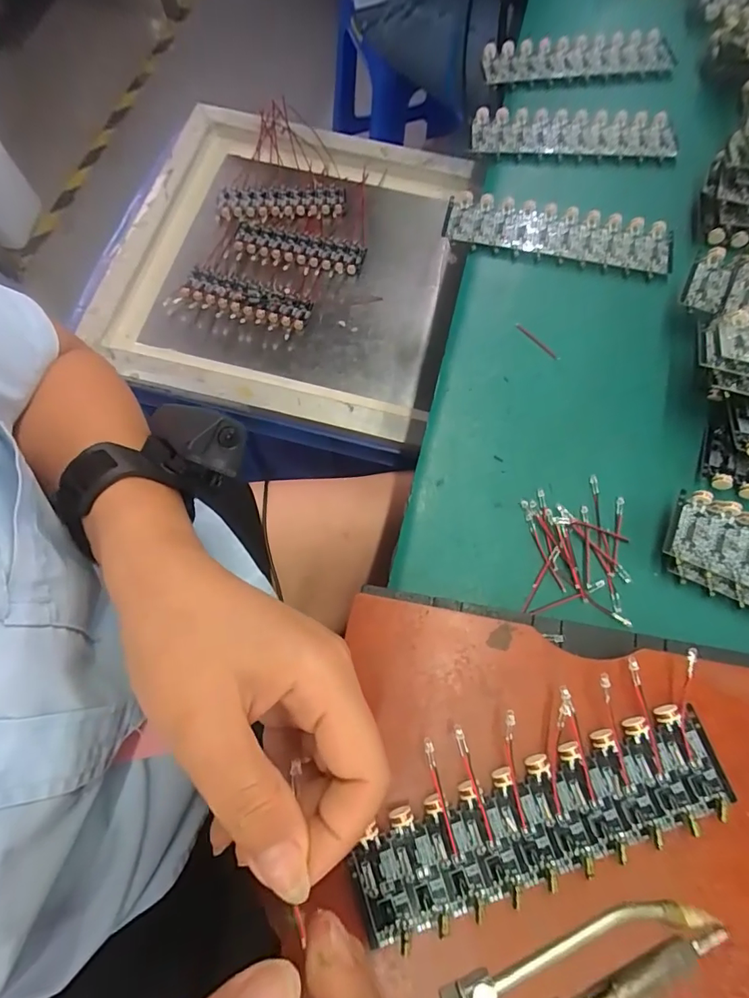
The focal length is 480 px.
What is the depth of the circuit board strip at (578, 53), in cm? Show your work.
Opposite edges: (481, 63), (672, 51)
True size ≈ 16.4 cm
Size in pixels = √((672 - 481)² + (63 - 51)²) = 191 px
Depth = focal length · true size / size in pixels = 480 · 16.4 / 191 = 41.2 cm
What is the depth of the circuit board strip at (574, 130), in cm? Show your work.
Opposite edges: (471, 130), (675, 137)
True size ≈ 16.2 cm
Size in pixels = √((675 - 471)² + (137 - 130)²) = 204 px
Depth = focal length · true size / size in pixels = 480 · 16.2 / 204 = 38.1 cm
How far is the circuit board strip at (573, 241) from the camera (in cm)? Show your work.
Opposite edges: (446, 216), (672, 251)
True size ≈ 17.0 cm
Size in pixels = √((672 - 446)² + (251 - 216)²) = 229 px
Depth = focal length · true size / size in pixels = 480 · 17.0 / 229 = 35.6 cm
